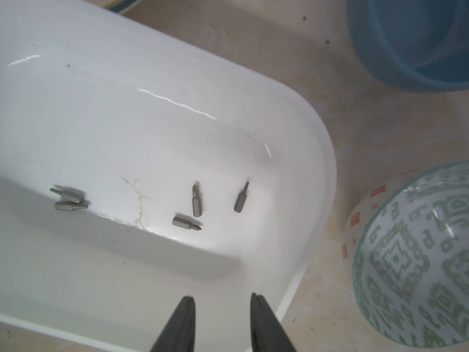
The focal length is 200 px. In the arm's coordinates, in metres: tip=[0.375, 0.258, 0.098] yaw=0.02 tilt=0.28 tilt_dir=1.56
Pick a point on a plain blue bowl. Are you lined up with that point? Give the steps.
Plain blue bowl: pixel (429, 45)
Spot straight below the gripper: (229, 229)
Gap right in the image: about 0.146 m
Gap up in the image: about 0.136 m
Image right, in the arm's axes = (cos(yaw), sin(yaw)) = (cos(0.02), sin(0.02)) = (1.000, 0.020)
Image up, in the arm's axes = (-sin(yaw), cos(yaw)) = (-0.020, 1.000)
Move = gap right * image right + gap up * image up = 0.146 * (1.000, 0.020) + 0.136 * (-0.020, 1.000) = (0.143, 0.139) m
Target = tip + move = (0.375, 0.258) + (0.143, 0.139) = (0.518, 0.397) m
Distance to move = sqrt(0.143^2 + 0.139^2) = 0.199 m
Lined up (within 0.02 m)? 0.199 >= 0.02, so no
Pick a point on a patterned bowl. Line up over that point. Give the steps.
Patterned bowl: pixel (431, 269)
Spot straight below the gripper: (229, 229)
Gap right in the image: about 0.167 m
Gap up in the image: about -0.024 m
Image right, in the arm's axes = (cos(yaw), sin(yaw)) = (cos(0.02), sin(0.02)) = (1.000, 0.020)
Image up, in the arm's axes = (-sin(yaw), cos(yaw)) = (-0.020, 1.000)
Move = gap right * image right + gap up * image up = 0.167 * (1.000, 0.020) + (-0.024) * (-0.020, 1.000) = (0.167, -0.021) m
Target = tip + move = (0.375, 0.258) + (0.167, -0.021) = (0.542, 0.237) m
Distance to move = sqrt(0.167^2 + (-0.021)^2) = 0.168 m
Lined up before moving (within 0.02 m)? 0.168 >= 0.02, so no
